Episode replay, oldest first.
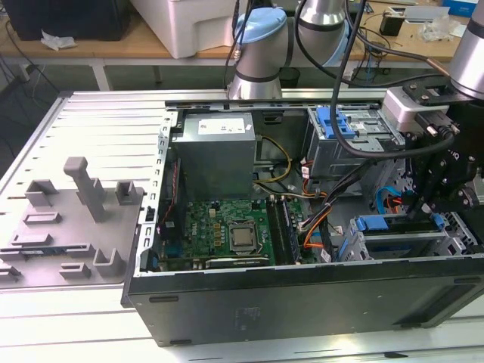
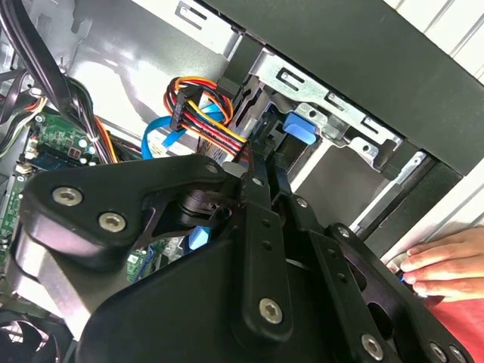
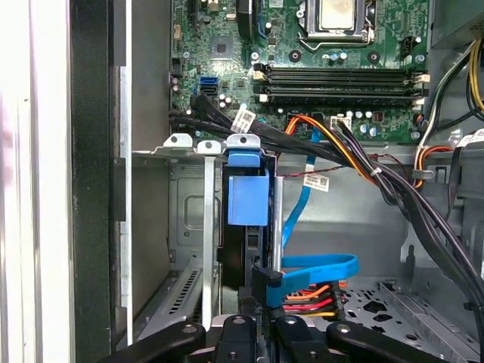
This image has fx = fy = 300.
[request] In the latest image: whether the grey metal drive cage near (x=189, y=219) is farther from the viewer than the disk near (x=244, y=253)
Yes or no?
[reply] Yes.
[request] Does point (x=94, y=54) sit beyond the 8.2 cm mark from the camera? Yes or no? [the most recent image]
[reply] Yes.
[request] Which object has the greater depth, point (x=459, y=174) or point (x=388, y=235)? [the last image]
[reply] Point (x=388, y=235).
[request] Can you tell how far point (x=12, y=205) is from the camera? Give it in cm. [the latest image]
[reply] ~33.0 cm.
